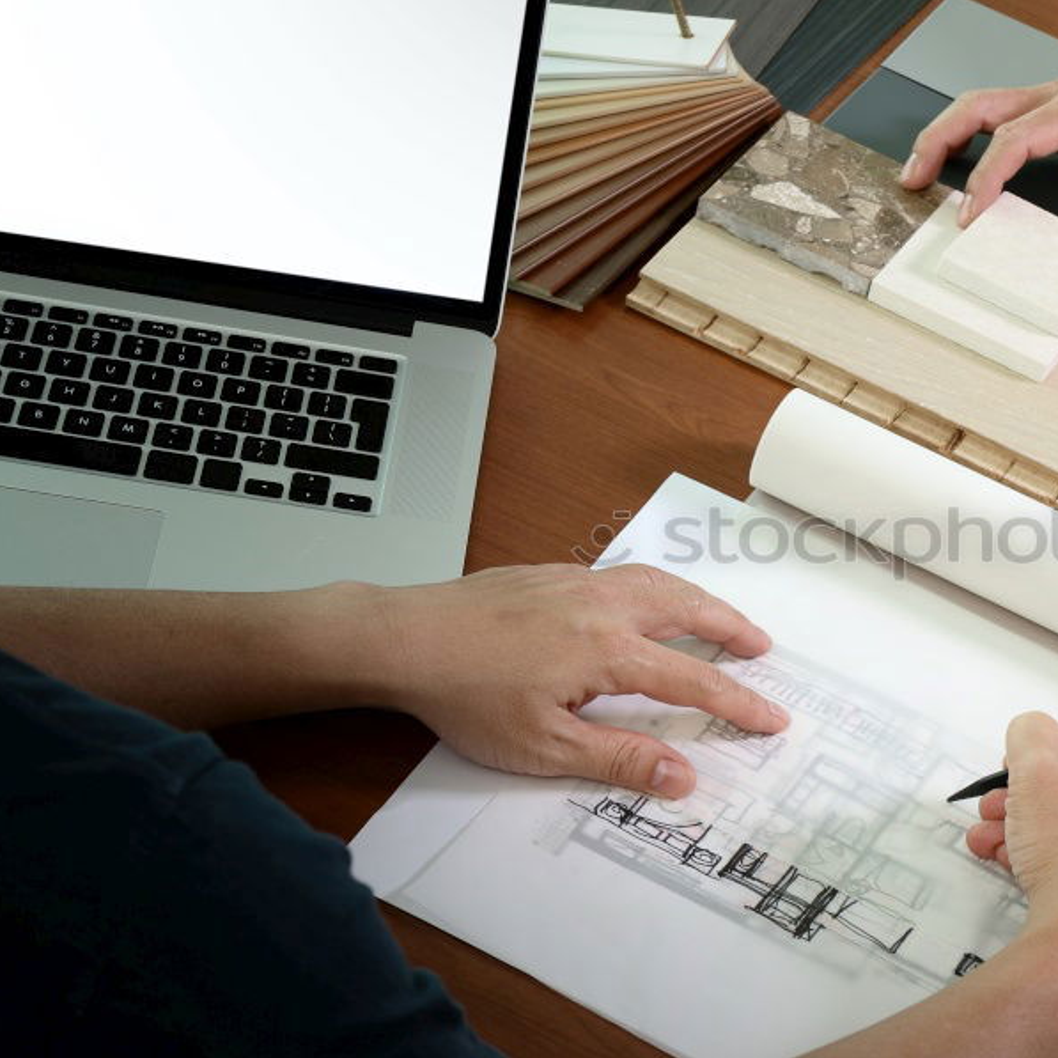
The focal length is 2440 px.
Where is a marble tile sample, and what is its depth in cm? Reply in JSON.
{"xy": [819, 202], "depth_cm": 126.5}
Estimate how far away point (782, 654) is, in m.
1.11
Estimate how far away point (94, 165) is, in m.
1.15
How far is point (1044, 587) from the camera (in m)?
1.12
